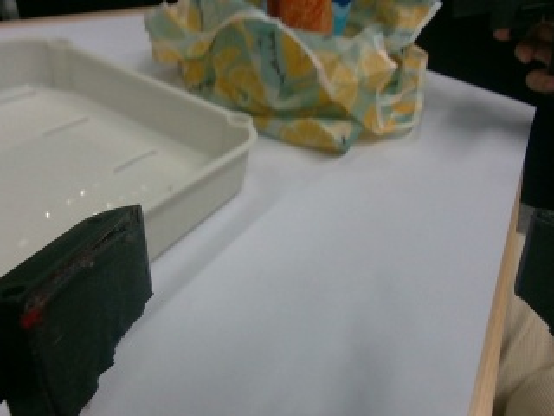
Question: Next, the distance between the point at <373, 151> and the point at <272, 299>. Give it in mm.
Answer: 181 mm

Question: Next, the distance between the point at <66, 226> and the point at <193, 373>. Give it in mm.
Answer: 108 mm

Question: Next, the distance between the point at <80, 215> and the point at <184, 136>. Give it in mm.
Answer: 89 mm

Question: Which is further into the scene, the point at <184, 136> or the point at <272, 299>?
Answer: the point at <184, 136>

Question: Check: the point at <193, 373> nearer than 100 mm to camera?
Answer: no

